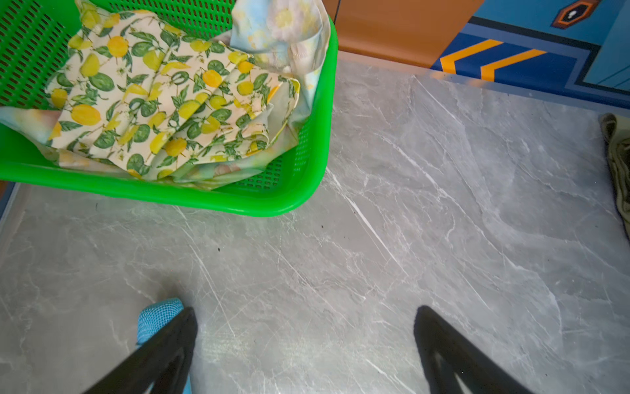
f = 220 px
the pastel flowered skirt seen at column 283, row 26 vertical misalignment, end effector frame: up: 5.5 in
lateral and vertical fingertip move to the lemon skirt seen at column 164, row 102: left: 6.1 in, up: 2.5 in
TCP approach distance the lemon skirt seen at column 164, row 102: 7.5 in
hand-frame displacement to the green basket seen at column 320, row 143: right: 0.5 in, up: 1.1 in, forward: 6.5 in
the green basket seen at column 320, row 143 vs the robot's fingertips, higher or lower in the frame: higher
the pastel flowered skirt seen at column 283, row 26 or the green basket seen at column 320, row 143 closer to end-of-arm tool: the green basket
